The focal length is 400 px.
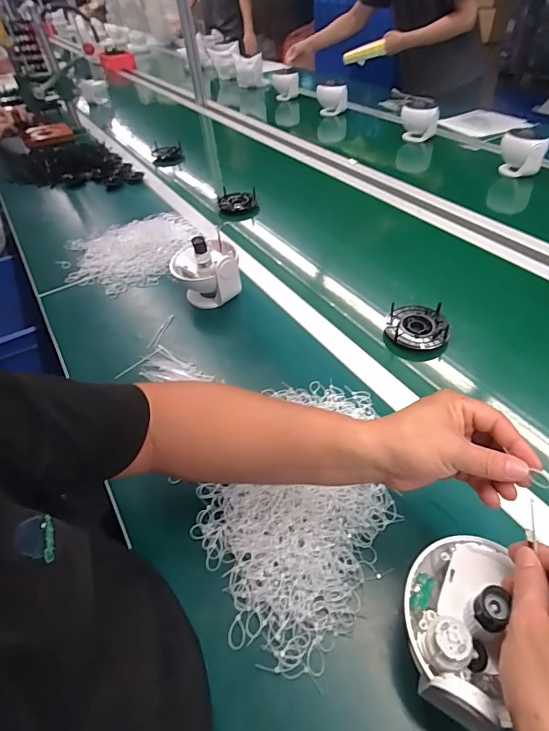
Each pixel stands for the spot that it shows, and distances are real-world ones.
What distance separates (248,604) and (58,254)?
80.3 centimetres

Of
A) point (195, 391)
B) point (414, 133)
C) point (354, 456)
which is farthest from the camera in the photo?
point (414, 133)

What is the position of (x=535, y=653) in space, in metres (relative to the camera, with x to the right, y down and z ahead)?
(0.156, 0.169, 0.243)

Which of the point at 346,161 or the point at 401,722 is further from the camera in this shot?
the point at 346,161

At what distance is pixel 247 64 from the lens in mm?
1837

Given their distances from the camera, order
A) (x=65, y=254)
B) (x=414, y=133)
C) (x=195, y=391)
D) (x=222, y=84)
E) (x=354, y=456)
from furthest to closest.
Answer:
(x=222, y=84) > (x=414, y=133) > (x=65, y=254) > (x=195, y=391) > (x=354, y=456)

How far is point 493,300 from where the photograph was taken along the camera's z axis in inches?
33.98

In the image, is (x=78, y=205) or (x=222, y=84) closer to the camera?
(x=78, y=205)

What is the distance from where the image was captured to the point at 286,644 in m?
0.387

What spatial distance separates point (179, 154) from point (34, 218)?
1.551 feet

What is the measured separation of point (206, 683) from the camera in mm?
388

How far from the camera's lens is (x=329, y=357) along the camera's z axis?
61.8 centimetres

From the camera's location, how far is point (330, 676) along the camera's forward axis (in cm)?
37.3

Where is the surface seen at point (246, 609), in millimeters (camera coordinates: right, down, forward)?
(-23, 225, 409)

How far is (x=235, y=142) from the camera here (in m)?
1.535

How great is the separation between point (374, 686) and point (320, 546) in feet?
0.377

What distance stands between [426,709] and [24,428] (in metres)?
0.385

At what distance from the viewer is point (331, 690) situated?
1.207 ft

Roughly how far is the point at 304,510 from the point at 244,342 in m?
0.319

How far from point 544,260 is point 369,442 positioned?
68.3 cm

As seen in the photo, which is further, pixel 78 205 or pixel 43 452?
pixel 78 205

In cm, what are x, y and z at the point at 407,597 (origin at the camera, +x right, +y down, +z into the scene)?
(11.1, 18.5, 34.0)

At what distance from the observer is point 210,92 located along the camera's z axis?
240.2 centimetres
